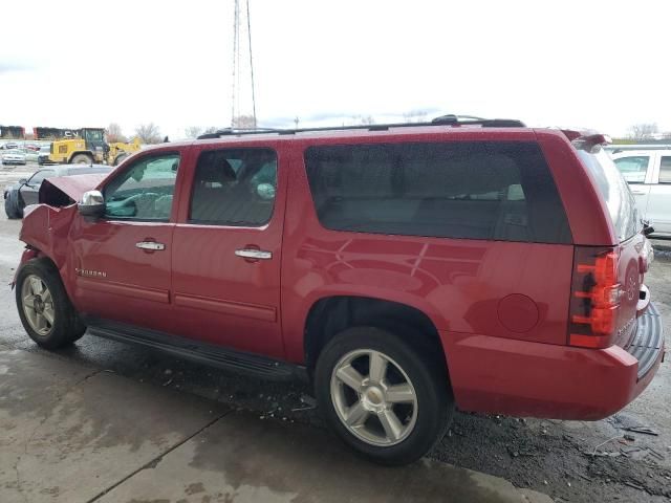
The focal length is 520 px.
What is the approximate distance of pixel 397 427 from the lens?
2.77m

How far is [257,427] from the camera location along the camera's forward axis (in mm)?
3256

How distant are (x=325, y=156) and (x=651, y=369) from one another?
1972 mm

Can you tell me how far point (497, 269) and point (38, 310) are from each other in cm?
394

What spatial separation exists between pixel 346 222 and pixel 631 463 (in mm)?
2055

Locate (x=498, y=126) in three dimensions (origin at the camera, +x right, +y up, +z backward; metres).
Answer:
(0.80, 0.62, -2.57)

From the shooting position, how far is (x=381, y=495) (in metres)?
2.60

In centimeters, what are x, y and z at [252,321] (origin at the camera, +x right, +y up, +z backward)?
(-50, -42, -316)

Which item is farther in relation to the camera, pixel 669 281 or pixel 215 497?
pixel 669 281

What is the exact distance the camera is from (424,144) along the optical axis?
2.61 meters

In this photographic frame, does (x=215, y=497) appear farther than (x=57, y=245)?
No

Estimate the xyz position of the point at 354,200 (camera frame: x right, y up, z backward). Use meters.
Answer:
(0.10, 0.27, -2.79)

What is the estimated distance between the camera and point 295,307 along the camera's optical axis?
295cm

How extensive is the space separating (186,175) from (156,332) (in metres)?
1.18

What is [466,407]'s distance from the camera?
2598mm

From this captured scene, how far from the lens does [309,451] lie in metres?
3.00

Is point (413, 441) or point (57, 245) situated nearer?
point (413, 441)

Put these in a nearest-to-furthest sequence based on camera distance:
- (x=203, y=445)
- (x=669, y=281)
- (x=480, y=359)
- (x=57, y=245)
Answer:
1. (x=480, y=359)
2. (x=203, y=445)
3. (x=57, y=245)
4. (x=669, y=281)

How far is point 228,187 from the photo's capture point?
10.9 feet

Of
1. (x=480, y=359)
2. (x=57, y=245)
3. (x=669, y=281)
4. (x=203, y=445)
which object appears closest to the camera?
(x=480, y=359)

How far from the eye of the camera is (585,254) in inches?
86.7

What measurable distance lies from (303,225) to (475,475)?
1616 millimetres

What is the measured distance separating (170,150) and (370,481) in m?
2.50
